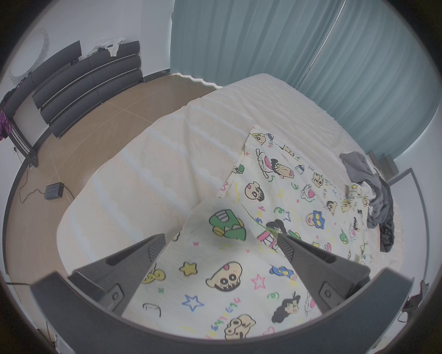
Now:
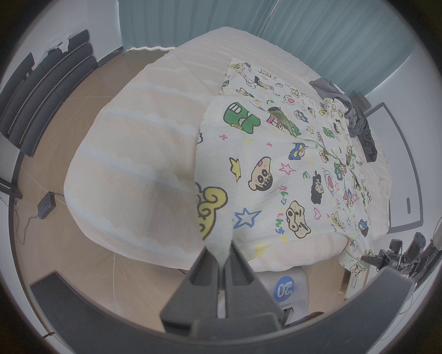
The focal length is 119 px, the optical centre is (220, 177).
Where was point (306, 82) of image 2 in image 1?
[336, 156]
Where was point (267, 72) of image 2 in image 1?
[291, 149]
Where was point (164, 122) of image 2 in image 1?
[132, 231]
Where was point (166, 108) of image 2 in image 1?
[140, 211]
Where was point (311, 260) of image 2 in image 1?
out of view
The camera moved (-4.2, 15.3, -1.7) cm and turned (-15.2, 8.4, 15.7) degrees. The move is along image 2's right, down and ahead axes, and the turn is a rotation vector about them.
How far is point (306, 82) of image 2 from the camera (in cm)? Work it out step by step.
Match in image 1: (336, 156)
Lens distortion: too large to triangulate
Depth: about 41.4 cm
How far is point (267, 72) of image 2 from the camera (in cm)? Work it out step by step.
Match in image 1: (291, 149)
Lens distortion: too large to triangulate
Depth: about 30.3 cm
